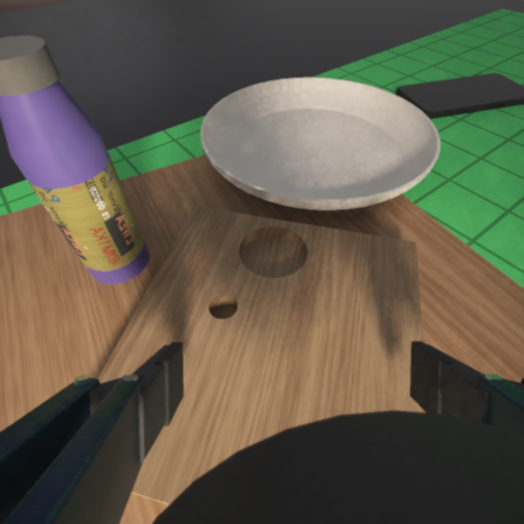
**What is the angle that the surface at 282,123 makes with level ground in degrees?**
0

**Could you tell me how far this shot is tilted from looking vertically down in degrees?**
40

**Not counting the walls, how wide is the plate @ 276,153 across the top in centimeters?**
21

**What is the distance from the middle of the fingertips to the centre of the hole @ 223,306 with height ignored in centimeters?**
6

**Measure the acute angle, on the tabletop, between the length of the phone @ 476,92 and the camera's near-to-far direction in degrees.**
75

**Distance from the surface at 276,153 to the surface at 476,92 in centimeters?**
28

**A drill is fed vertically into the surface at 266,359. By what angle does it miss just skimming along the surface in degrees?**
90

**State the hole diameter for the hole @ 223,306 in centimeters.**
2

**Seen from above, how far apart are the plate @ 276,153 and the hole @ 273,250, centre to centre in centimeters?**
15

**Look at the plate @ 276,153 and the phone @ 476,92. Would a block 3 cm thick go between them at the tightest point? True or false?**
True

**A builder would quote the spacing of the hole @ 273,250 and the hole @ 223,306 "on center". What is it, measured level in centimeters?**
5

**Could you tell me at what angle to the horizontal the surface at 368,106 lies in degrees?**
39

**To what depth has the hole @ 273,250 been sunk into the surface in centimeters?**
1

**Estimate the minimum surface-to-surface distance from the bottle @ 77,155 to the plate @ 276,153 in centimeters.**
8

